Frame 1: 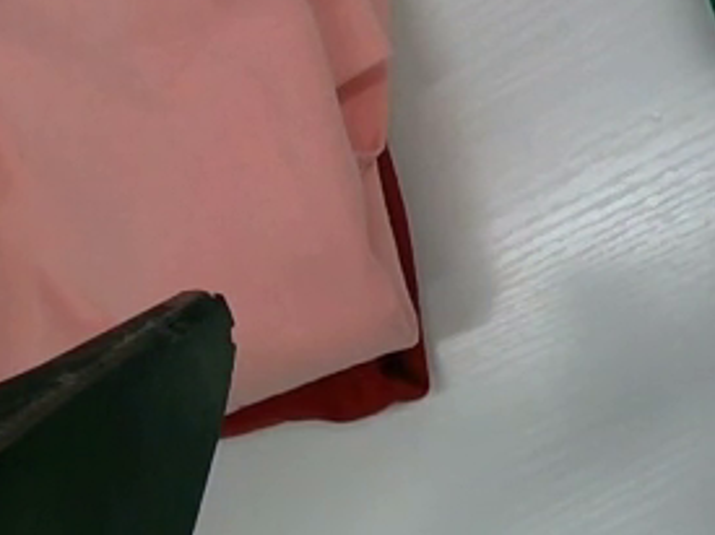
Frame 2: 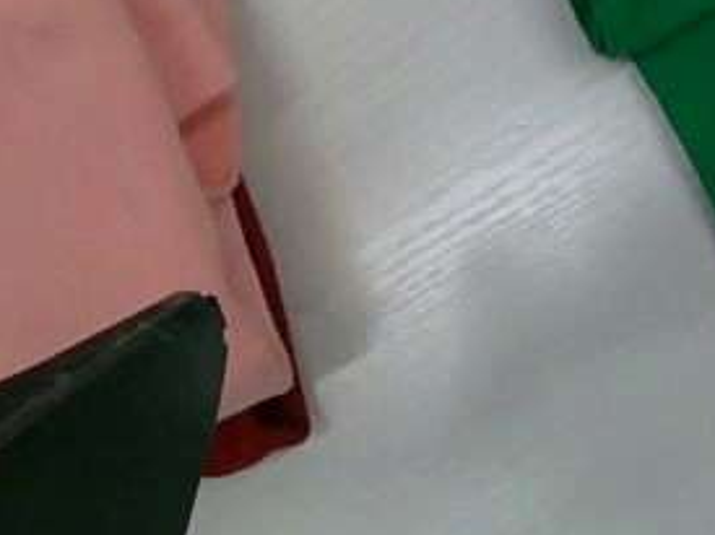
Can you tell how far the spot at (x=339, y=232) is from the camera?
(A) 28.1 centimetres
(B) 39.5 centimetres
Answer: A
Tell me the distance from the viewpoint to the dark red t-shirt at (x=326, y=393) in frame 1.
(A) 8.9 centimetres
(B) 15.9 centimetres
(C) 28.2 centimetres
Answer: C
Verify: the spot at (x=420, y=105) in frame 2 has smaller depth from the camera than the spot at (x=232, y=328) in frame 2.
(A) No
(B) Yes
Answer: A
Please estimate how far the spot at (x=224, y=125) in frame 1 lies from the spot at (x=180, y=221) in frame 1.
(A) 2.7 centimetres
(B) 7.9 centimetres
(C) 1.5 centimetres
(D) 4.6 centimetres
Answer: A
